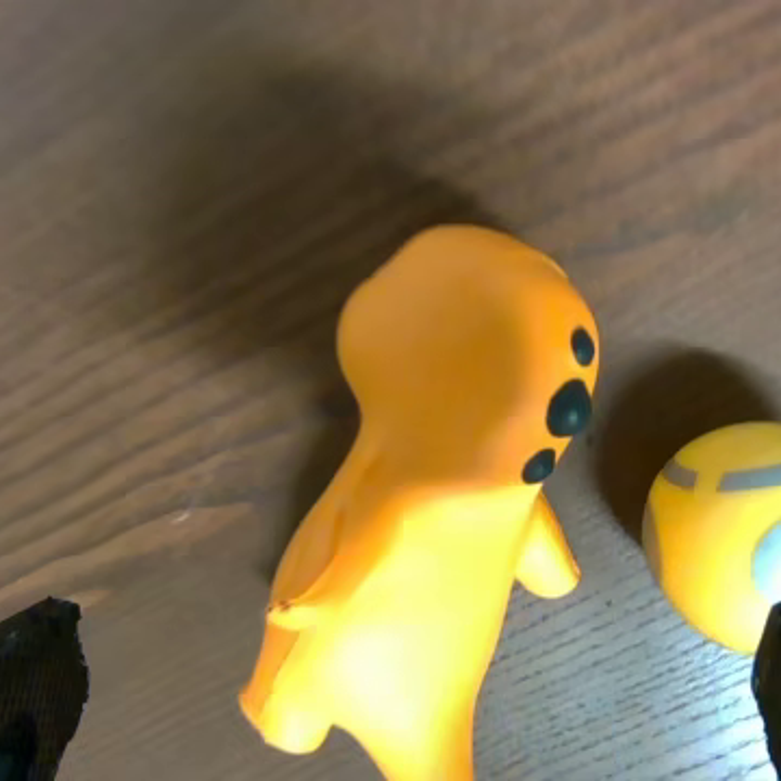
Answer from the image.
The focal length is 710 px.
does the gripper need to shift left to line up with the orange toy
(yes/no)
no
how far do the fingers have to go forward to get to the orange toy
0.079 m
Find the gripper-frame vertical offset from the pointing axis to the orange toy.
up by 0.015 m
